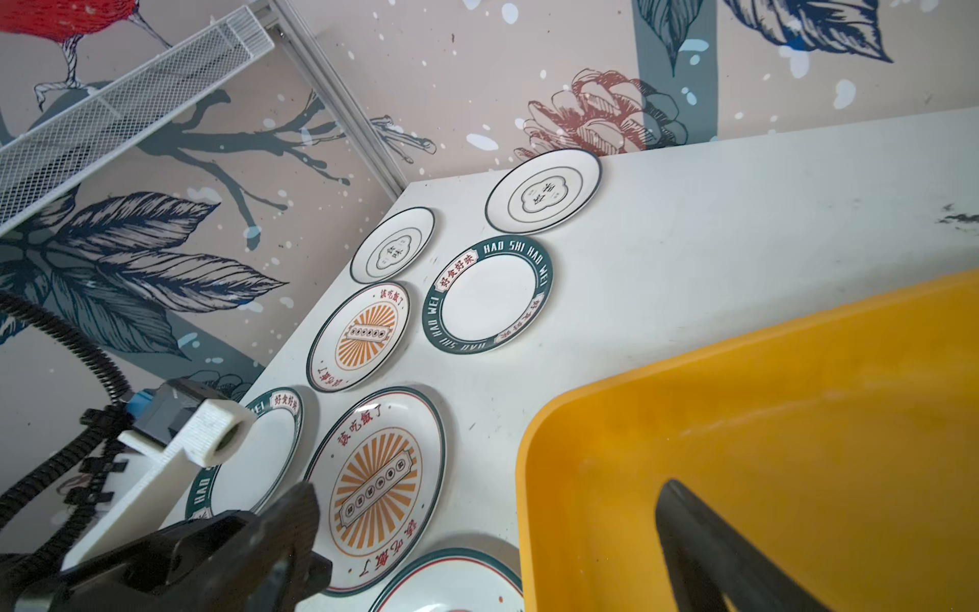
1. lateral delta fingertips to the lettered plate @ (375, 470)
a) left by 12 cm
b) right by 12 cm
a
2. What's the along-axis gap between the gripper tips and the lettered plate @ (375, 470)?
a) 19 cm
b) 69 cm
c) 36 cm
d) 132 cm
a
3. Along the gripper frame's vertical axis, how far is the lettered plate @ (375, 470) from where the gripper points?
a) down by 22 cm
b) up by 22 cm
a
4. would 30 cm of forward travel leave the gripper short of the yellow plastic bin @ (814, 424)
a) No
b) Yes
a
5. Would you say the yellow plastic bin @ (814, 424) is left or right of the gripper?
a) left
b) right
b
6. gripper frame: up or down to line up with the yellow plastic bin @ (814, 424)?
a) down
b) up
a
